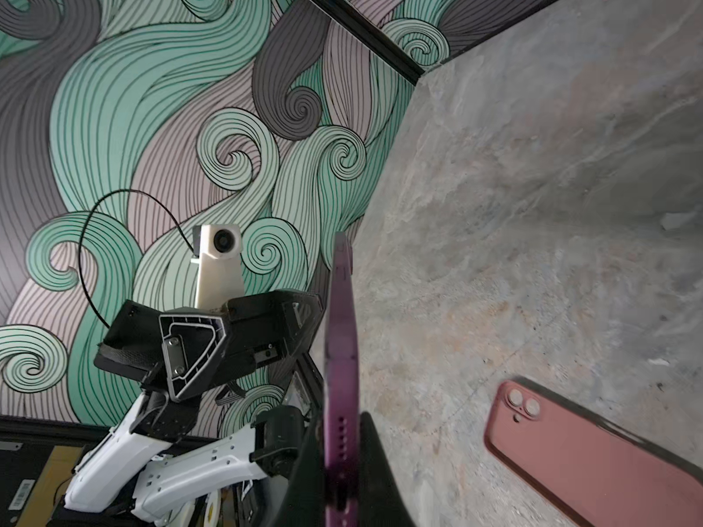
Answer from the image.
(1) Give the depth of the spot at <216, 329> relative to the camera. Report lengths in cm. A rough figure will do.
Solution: I'd say 21 cm.
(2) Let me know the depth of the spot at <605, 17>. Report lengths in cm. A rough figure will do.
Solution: 37 cm or so.
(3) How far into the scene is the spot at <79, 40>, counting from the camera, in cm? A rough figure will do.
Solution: The camera is 51 cm from the spot at <79, 40>.
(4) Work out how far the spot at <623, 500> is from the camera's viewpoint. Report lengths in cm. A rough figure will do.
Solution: Around 23 cm.
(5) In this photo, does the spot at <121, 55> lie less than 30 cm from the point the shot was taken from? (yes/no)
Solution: No.
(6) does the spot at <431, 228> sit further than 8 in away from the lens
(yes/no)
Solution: Yes.
